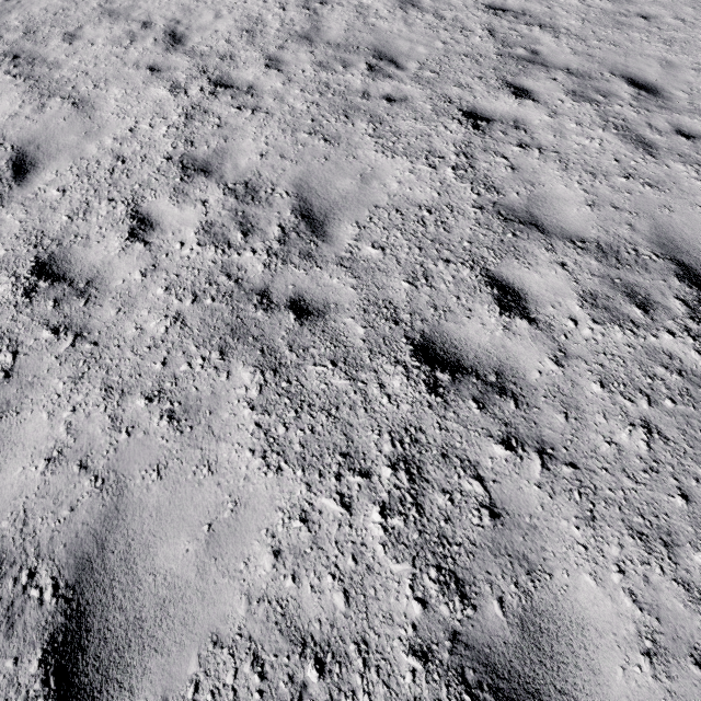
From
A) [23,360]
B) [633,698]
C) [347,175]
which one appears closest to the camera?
[633,698]

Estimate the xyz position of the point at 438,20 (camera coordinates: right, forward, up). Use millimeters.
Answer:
(1729, 6871, 6474)

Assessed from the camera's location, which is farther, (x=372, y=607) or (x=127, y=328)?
(x=127, y=328)

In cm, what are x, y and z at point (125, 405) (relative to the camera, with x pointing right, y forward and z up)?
(-185, 288, -45)

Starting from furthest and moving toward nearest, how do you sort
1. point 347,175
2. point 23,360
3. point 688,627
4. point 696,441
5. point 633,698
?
1. point 347,175
2. point 23,360
3. point 696,441
4. point 688,627
5. point 633,698

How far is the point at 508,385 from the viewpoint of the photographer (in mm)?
2932

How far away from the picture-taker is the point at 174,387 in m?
2.97

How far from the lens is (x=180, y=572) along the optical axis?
2252 millimetres

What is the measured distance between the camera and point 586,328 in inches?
127

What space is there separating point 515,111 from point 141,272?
555 cm

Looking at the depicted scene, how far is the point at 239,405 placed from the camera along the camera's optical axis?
287 centimetres

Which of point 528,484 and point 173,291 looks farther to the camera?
point 173,291

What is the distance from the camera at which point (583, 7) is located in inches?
277

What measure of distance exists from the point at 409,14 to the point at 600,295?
7.24 m

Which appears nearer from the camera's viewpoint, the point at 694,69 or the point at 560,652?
the point at 560,652

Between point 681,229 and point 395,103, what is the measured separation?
4.10 meters

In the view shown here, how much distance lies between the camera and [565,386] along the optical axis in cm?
292

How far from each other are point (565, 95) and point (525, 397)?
17.4 ft

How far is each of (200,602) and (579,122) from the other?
6964 millimetres

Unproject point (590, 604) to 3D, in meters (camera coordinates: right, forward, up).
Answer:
(1.46, 2.12, -1.54)

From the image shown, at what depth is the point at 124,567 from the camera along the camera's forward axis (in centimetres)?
227

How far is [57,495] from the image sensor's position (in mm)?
2514

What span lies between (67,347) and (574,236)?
5227mm
